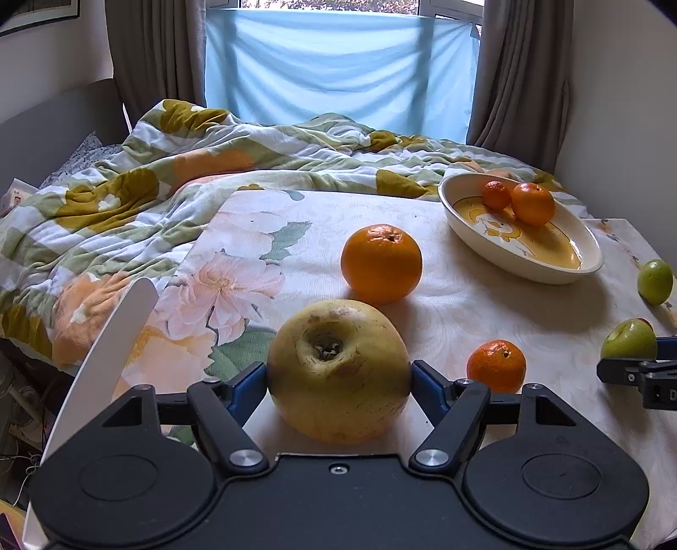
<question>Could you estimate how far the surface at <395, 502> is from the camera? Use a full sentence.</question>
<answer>The estimated depth of the surface at <395, 502> from the camera is 4.9 centimetres.</answer>
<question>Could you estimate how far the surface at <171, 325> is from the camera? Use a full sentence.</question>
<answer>The estimated depth of the surface at <171, 325> from the camera is 19.9 centimetres.</answer>
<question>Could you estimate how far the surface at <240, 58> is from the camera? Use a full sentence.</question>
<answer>The estimated depth of the surface at <240, 58> from the camera is 113.1 centimetres.</answer>
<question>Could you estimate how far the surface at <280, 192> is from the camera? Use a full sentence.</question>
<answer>The estimated depth of the surface at <280, 192> from the camera is 35.1 centimetres.</answer>
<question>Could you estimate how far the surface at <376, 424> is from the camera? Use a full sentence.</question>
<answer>The estimated depth of the surface at <376, 424> from the camera is 12.0 centimetres.</answer>
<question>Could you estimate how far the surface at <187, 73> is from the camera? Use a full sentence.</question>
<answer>The estimated depth of the surface at <187, 73> from the camera is 101.9 centimetres.</answer>
